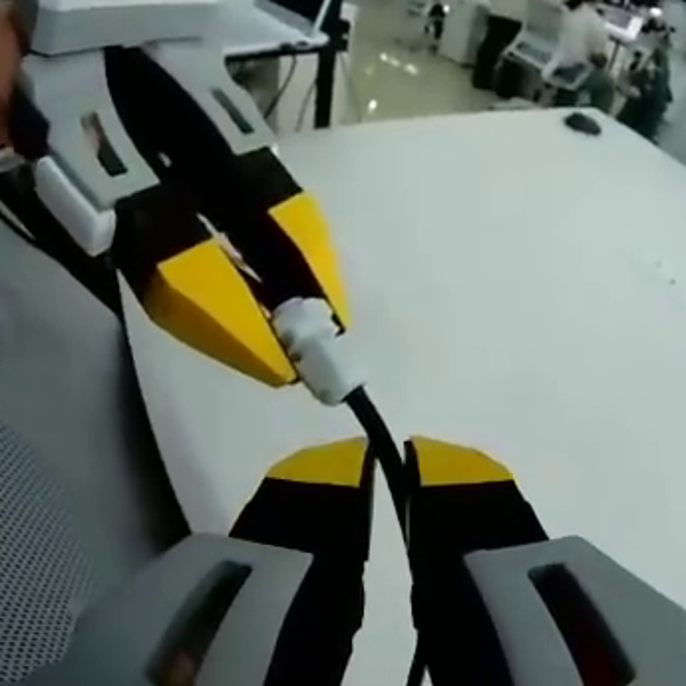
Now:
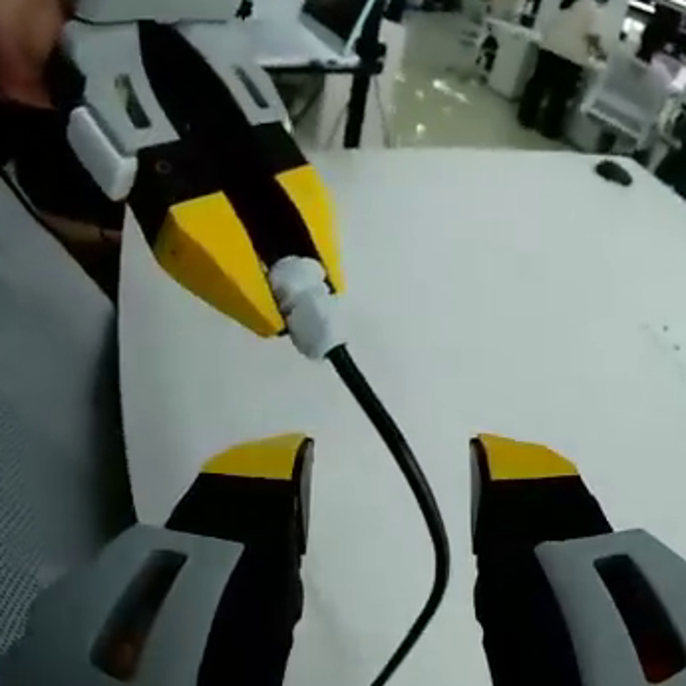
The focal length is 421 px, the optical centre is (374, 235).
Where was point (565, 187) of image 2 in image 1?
[538, 144]
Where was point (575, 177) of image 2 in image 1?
[546, 133]
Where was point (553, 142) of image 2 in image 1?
[511, 100]
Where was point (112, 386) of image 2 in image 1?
[134, 403]
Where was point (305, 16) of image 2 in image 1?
[263, 1]
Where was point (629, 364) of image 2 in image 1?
[630, 305]
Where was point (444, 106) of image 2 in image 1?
[395, 78]
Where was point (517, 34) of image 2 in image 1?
[464, 0]
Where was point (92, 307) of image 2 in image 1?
[99, 324]
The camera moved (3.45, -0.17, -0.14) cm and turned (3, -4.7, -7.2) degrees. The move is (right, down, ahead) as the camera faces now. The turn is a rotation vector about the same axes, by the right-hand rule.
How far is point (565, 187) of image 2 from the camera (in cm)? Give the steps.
Same point in image 1: (538, 144)
Lens distortion: too large to triangulate
Depth by eye ~ 74.1 cm
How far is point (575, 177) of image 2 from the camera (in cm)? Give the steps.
Same point in image 1: (546, 133)
Lens distortion: too large to triangulate
Depth by eye ~ 80.1 cm
